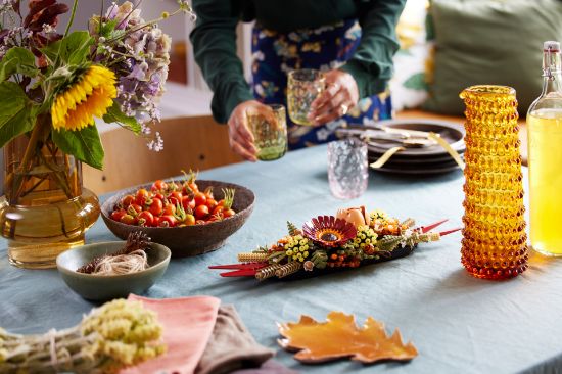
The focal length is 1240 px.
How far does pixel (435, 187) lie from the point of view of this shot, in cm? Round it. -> Depth: 231 cm.
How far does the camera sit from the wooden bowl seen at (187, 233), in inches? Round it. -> Looks like 76 in.
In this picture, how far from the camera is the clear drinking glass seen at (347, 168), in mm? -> 2246 mm or so.
